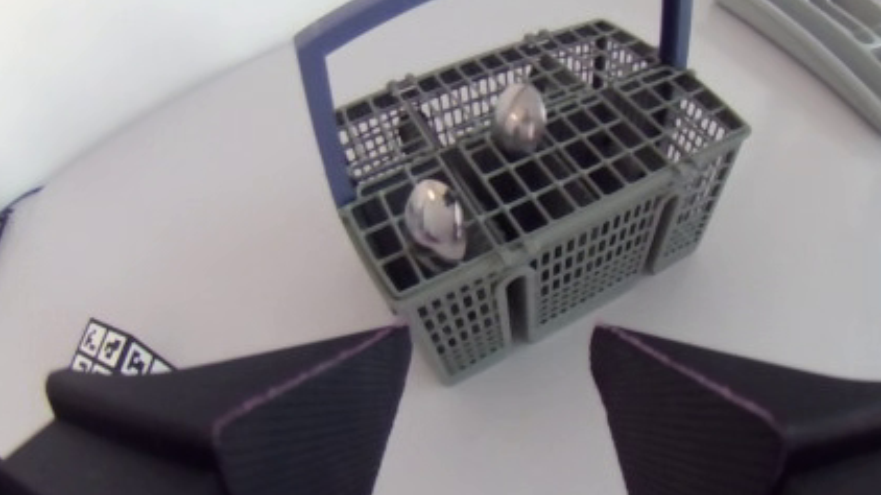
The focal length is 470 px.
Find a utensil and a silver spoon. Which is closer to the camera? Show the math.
Utensil: pixel (522, 113), depth ≈ 22.5 cm
Silver spoon: pixel (433, 211), depth ≈ 18.7 cm
Comparison: 18.7 < 22.5
Closer: silver spoon
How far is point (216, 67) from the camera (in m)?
0.555
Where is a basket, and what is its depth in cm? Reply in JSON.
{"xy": [587, 209], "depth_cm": 21.2}
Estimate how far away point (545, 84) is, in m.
0.282
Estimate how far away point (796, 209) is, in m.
0.348
